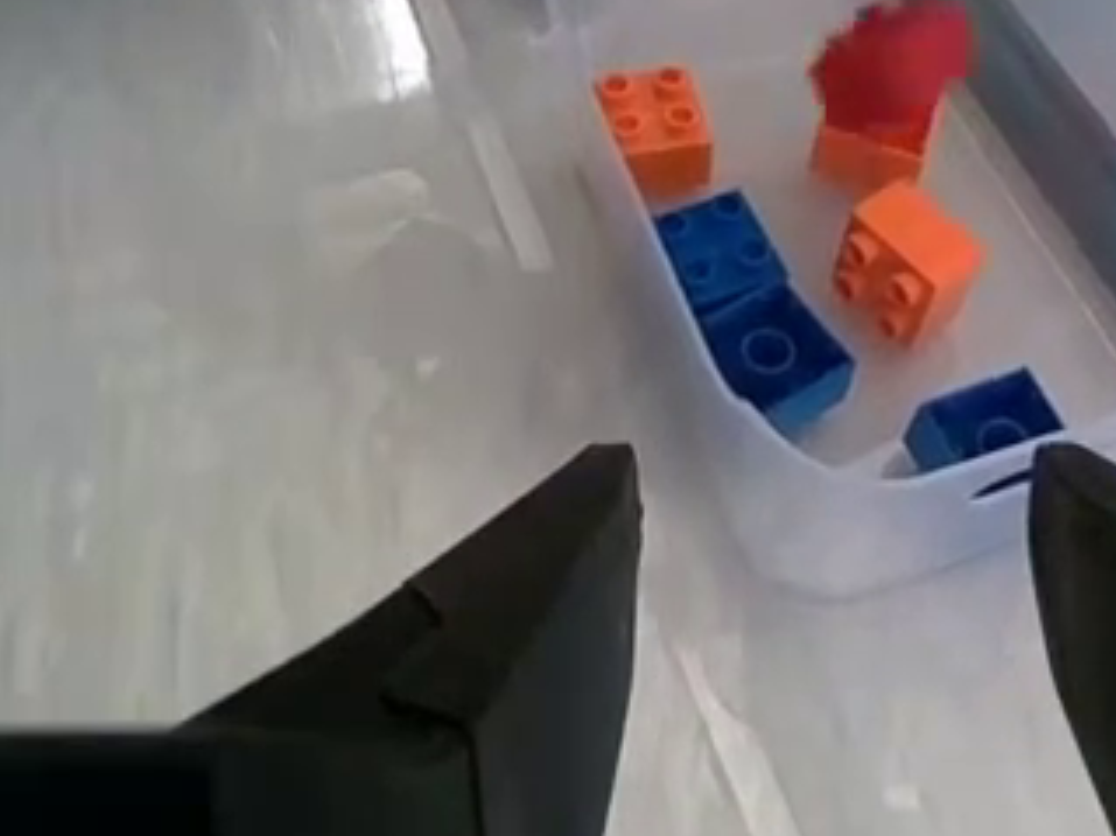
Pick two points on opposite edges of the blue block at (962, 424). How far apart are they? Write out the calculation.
Actual size: about 3.6 cm
Edge pixels: (908, 443), (1044, 398)
Apparent size = sqrt((1044 - 908)^2 + (443 - 398)^2) = 143 px
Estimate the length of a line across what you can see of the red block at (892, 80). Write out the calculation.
Actual size: about 3.7 cm
Edge pixels: (892, 5), (892, 134)
Apparent size = 134 - 5 = 129 px
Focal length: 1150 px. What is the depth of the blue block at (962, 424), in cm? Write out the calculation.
Distance = focal length * actual size / apparent size = 1150 * 3.6 / 143 = 29.0 cm
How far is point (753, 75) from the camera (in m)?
0.379
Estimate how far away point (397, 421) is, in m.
0.297
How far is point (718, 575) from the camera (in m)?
0.279
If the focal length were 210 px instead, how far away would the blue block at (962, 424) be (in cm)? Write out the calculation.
Distance = focal length * actual size / apparent size = 210 * 3.6 / 143 = 5.3 cm
